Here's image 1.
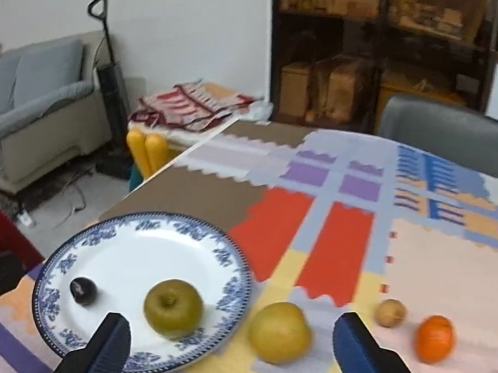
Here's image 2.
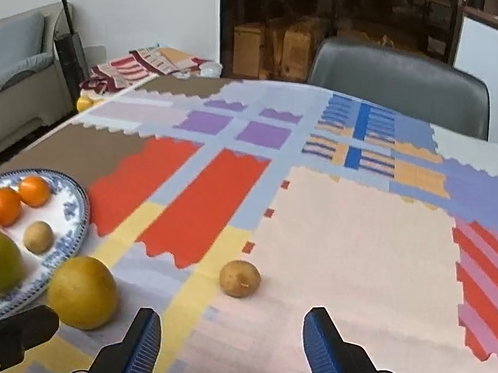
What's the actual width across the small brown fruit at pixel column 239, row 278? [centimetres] Just about 2.9 cm.
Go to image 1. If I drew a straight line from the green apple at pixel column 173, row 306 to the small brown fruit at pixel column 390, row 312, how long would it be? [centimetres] Around 18.5 cm.
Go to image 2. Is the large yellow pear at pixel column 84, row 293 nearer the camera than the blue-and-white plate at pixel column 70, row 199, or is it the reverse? Should be the large yellow pear.
